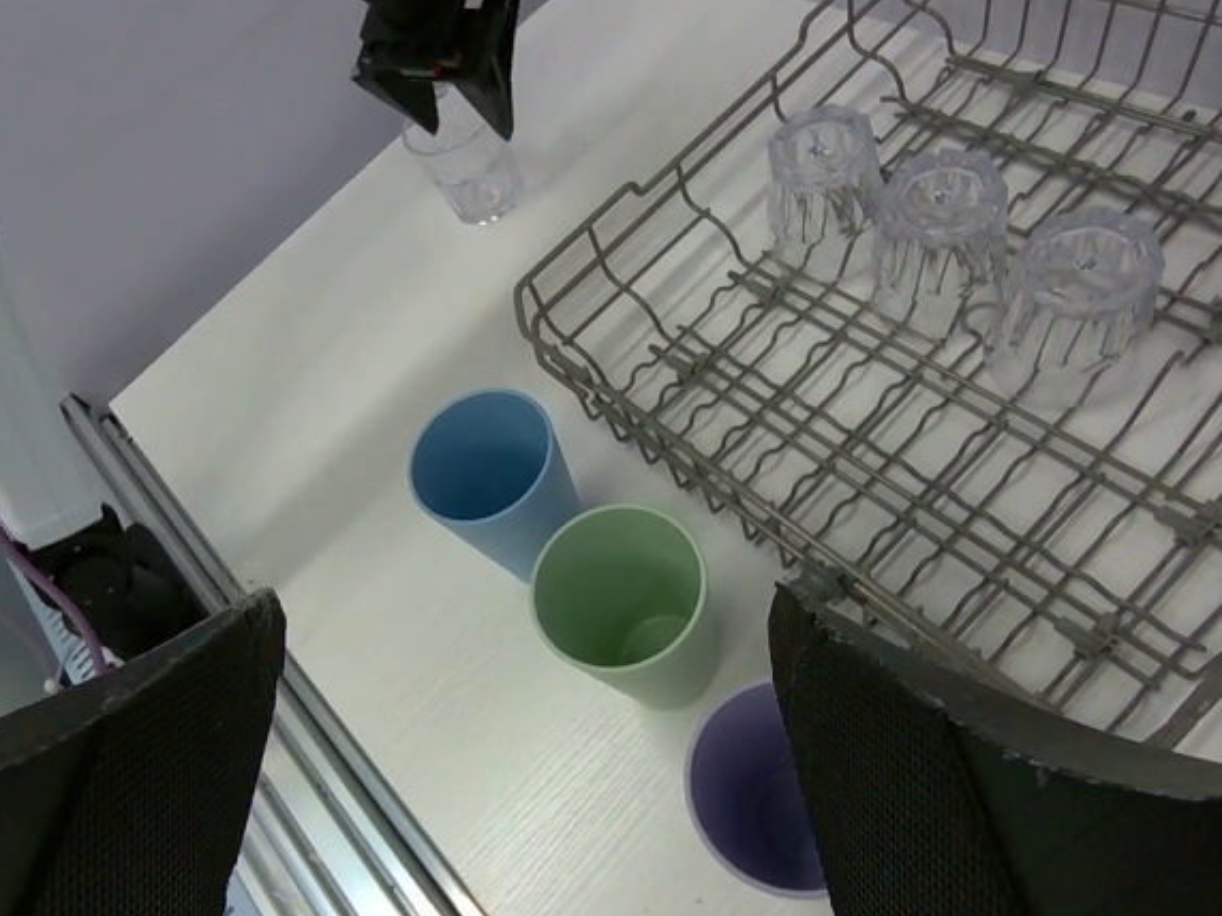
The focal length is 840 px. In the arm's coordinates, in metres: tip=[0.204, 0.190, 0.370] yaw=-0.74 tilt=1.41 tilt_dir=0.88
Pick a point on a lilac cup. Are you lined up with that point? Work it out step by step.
Lilac cup: pixel (743, 792)
Where the gripper would land if lowered vertically: (719, 827)
Offset right in the image ≈ 0.006 m
Offset up in the image ≈ 0.024 m
Image right, in the arm's axes = (cos(yaw), sin(yaw)) = (cos(-0.74), sin(-0.74)) = (0.738, -0.674)
Image up, in the arm's axes = (-sin(yaw), cos(yaw)) = (0.674, 0.738)
Move = offset right × image right + offset up × image up = 0.006 × (0.738, -0.674) + 0.024 × (0.674, 0.738) = (0.021, 0.014) m
Goal = tip + move = (0.204, 0.190) + (0.021, 0.014) = (0.225, 0.204) m
Distance to move = √(0.021² + 0.014²) = 0.025 m
Lined up (within 0.02 m)? 0.025 ≥ 0.02, so no
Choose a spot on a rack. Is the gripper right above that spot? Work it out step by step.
Rack: pixel (1034, 546)
Where the gripper would land if lowered vertically: (719, 827)
Offset right in the image ≈ 0.178 m
Offset up in the image ≈ 0.146 m
Image right, in the arm's axes = (cos(yaw), sin(yaw)) = (cos(-0.74), sin(-0.74)) = (0.738, -0.674)
Image up, in the arm's axes = (-sin(yaw), cos(yaw)) = (0.674, 0.738)
Move = offset right × image right + offset up × image up = 0.178 × (0.738, -0.674) + 0.146 × (0.674, 0.738) = (0.230, -0.012) m
Goal = tip + move = (0.204, 0.190) + (0.230, -0.012) = (0.434, 0.178) m
Distance to move = √(0.230² + (-0.012)²) = 0.230 m
Lined up (within 0.02 m)? 0.230 ≥ 0.02, so no
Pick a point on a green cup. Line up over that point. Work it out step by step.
Green cup: pixel (619, 578)
Where the gripper would land if lowered vertically: (719, 827)
Offset right in the image ≈ -0.043 m
Offset up in the image ≈ 0.136 m
Image right, in the arm's axes = (cos(yaw), sin(yaw)) = (cos(-0.74), sin(-0.74)) = (0.738, -0.674)
Image up, in the arm's axes = (-sin(yaw), cos(yaw)) = (0.674, 0.738)
Move = offset right × image right + offset up × image up = -0.043 × (0.738, -0.674) + 0.136 × (0.674, 0.738) = (0.060, 0.129) m
Goal = tip + move = (0.204, 0.190) + (0.060, 0.129) = (0.264, 0.319) m
Distance to move = √(0.060² + 0.129²) = 0.142 m
Already lined up (within 0.02 m)? 0.142 ≥ 0.02, so no
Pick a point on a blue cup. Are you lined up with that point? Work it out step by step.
Blue cup: pixel (486, 469)
Where the gripper would land if lowered vertically: (719, 827)
Offset right in the image ≈ -0.121 m
Offset up in the image ≈ 0.221 m
Image right, in the arm's axes = (cos(yaw), sin(yaw)) = (cos(-0.74), sin(-0.74)) = (0.738, -0.674)
Image up, in the arm's axes = (-sin(yaw), cos(yaw)) = (0.674, 0.738)
Move = offset right × image right + offset up × image up = -0.121 × (0.738, -0.674) + 0.221 × (0.674, 0.738) = (0.060, 0.245) m
Goal = tip + move = (0.204, 0.190) + (0.060, 0.245) = (0.264, 0.435) m
Distance to move = √(0.060² + 0.245²) = 0.252 m
Lined up (within 0.02 m)? 0.252 ≥ 0.02, so no
